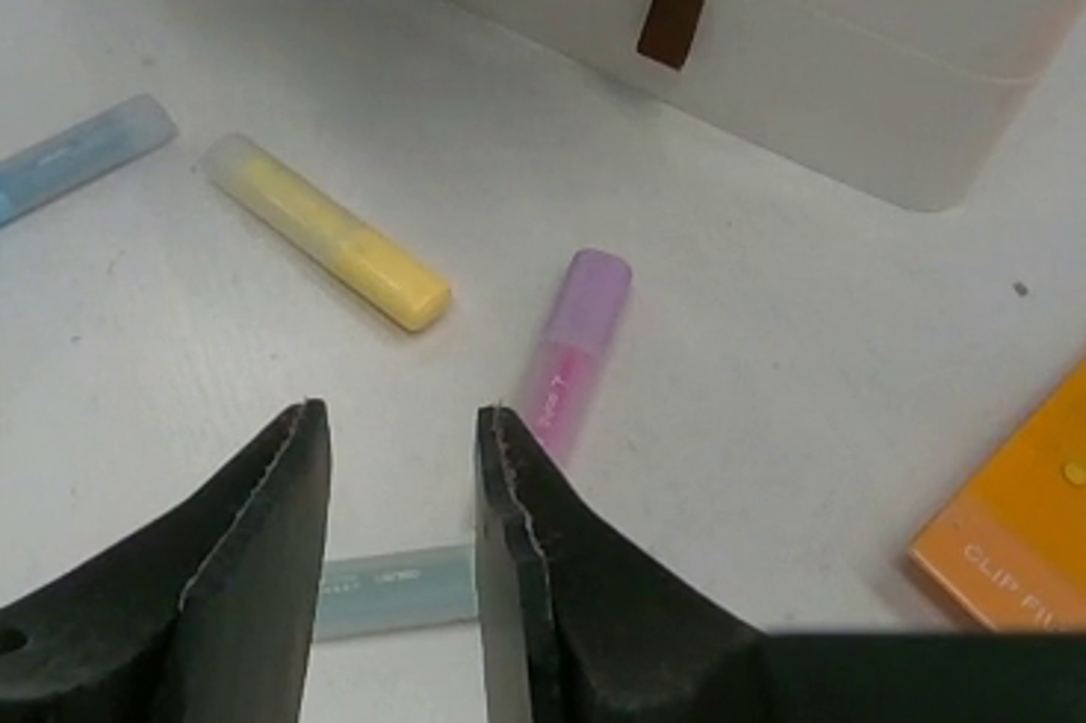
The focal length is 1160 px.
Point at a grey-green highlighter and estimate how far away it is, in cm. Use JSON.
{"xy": [391, 591], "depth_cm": 36.0}
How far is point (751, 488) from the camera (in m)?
0.401
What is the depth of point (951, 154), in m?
0.455
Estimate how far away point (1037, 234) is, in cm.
47.8
